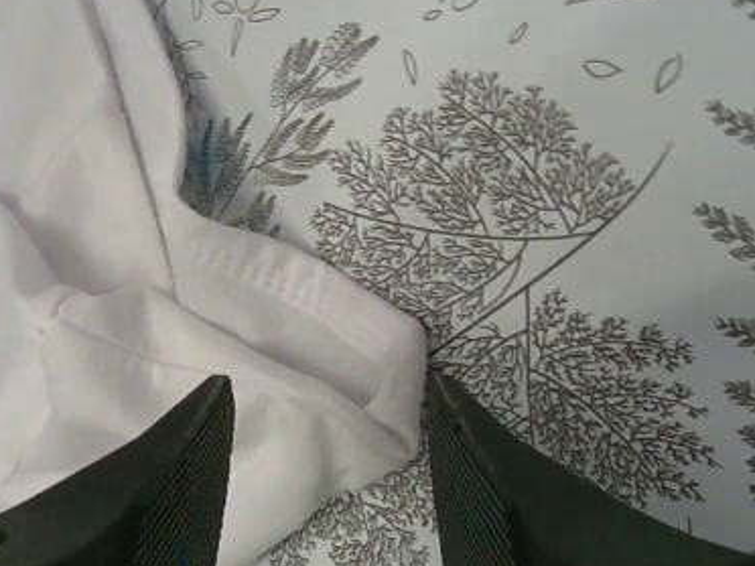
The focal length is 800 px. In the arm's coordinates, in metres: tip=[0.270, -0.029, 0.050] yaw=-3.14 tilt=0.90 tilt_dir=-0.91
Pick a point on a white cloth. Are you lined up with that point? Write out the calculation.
White cloth: at (21, 293)
Spot straight below the gripper: (432, 350)
Gap right in the image ~ -0.133 m
Gap up in the image ~ -0.002 m
Image right, in the arm's axes = (cos(yaw), sin(yaw)) = (cos(-3.14), sin(-3.14)) = (-1.000, -0.002)
Image up, in the arm's axes = (-sin(yaw), cos(yaw)) = (0.002, -1.000)
Move = gap right * image right + gap up * image up = -0.133 * (-1.000, -0.002) + (-0.002) * (0.002, -1.000) = (0.133, 0.002) m
New position = tip + move = (0.270, -0.029) + (0.133, 0.002) = (0.403, -0.027) m
Distance to move = sqrt(0.133**2 + 0.002**2) = 0.133 m
Lined up (within 0.02 m)? 0.133 >= 0.02, so no
